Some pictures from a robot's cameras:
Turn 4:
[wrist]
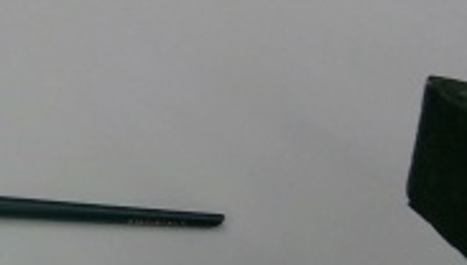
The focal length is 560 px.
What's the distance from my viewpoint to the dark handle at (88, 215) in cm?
It's roughly 21.6cm from the lens.
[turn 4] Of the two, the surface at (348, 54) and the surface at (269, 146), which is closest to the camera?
The surface at (269, 146) is closest.
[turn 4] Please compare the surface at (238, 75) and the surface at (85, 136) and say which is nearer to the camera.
The surface at (85, 136) is closer to the camera.
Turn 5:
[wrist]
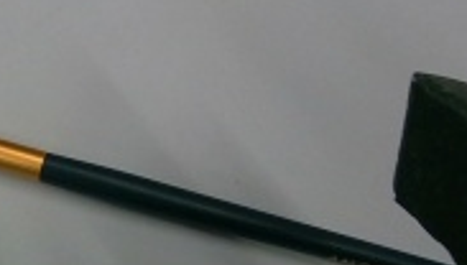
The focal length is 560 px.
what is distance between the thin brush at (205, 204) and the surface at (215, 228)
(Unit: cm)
I'd say 0.6cm.
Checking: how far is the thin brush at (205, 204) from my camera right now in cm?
That's 13.7cm.
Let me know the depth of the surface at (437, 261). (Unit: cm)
Roughly 14.6cm.
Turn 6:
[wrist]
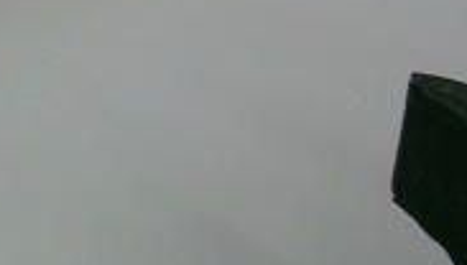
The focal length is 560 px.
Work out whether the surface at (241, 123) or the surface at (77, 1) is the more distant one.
It's the surface at (77, 1).
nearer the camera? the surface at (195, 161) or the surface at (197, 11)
The surface at (195, 161), I think.
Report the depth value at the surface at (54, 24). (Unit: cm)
Approximately 29.6cm.
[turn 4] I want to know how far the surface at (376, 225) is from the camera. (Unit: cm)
Approximately 24.0cm.
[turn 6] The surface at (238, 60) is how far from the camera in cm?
The surface at (238, 60) sits about 28.3cm away.
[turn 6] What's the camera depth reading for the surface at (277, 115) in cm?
About 26.0cm from the camera.
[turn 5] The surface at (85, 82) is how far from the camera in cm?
About 14.7cm from the camera.
